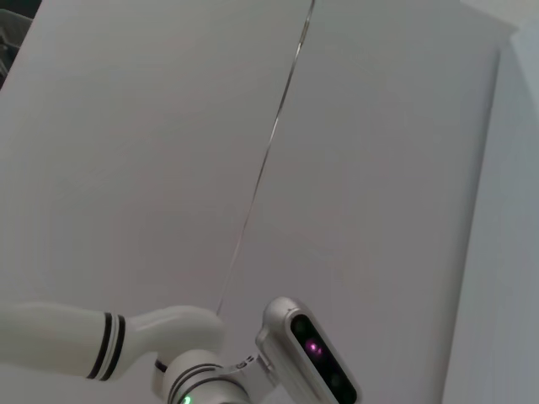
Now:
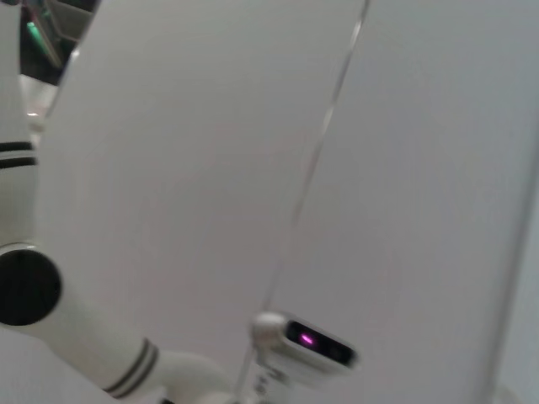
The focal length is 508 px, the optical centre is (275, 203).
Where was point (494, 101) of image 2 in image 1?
[434, 122]
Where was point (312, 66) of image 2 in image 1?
[257, 85]
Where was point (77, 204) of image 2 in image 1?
[10, 226]
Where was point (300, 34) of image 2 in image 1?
[244, 54]
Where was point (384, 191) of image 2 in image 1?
[329, 210]
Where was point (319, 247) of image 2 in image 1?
[264, 268]
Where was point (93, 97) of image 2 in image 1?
[28, 115]
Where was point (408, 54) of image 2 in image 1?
[352, 75]
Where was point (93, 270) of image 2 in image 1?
[26, 296]
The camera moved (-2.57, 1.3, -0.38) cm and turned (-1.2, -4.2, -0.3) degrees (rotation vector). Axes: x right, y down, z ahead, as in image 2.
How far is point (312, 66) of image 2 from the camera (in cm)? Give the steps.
Match in image 1: (257, 85)
Lens distortion: small
Without the rotation = (257, 85) rotated by (1.2, 4.2, 0.3) degrees = (295, 74)
Disparity in x = 295 - 312 = -17 px
Pixels from centre = 295 - 275 = 20 px
Depth = (focal length * move right - pixels from centre * move ahead) / disparity = (508 * (-2.57) - 20 * (-0.38)) / (-17) = (-1305.56 - (-7.6)) / (-17) = -1297.96 / (-17) = 76.4 cm
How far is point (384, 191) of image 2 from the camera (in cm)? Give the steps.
Match in image 1: (329, 210)
Lens distortion: small
Without the rotation = (329, 210) rotated by (1.2, 4.2, 0.3) degrees = (367, 200)
Disparity in x = 367 - 384 = -17 px
Pixels from centre = 367 - 275 = 92 px
Depth = (focal length * move right - pixels from centre * move ahead) / disparity = (508 * (-2.57) - 92 * (-0.38)) / (-17) = (-1305.56 - (-34.96)) / (-17) = -1270.6 / (-17) = 74.7 cm
